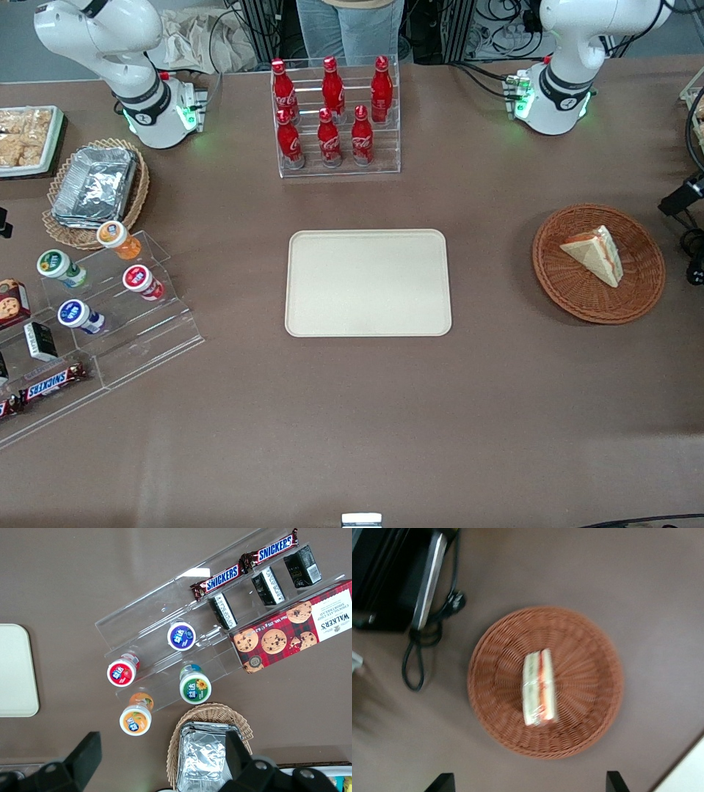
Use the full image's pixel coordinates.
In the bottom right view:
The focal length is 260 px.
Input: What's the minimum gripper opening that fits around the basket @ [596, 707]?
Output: Around 29.1 centimetres across.
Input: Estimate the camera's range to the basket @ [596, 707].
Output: It's about 53.5 centimetres away.
